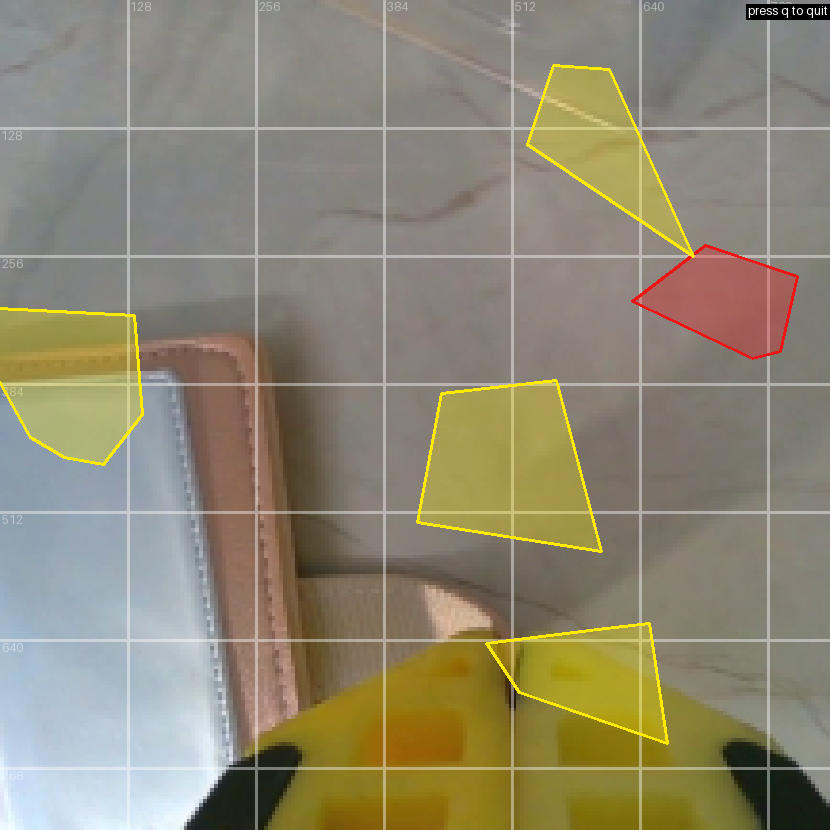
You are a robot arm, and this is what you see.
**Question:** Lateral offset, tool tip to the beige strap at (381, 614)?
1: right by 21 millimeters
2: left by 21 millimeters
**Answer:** 2

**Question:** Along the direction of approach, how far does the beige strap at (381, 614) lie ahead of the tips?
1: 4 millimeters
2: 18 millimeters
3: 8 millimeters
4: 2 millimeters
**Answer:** 2

